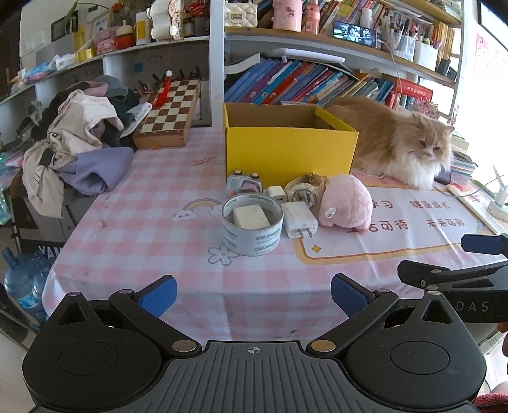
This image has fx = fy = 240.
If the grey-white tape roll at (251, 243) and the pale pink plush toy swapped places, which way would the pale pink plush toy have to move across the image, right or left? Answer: Left.
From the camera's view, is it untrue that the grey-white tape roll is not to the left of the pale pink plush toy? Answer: Yes.
